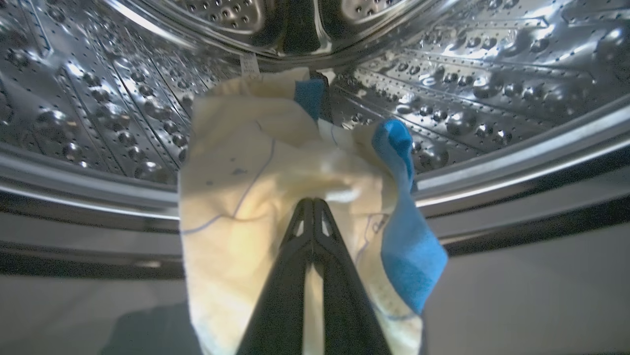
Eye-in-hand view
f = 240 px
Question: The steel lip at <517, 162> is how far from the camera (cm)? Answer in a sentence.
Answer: The steel lip at <517, 162> lies at roughly 11.0 centimetres from the camera.

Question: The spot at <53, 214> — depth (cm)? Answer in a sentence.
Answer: The scene depth at the spot at <53, 214> is 10.8 centimetres.

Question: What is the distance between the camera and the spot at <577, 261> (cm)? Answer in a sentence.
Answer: The range from the camera to the spot at <577, 261> is 8.0 centimetres.

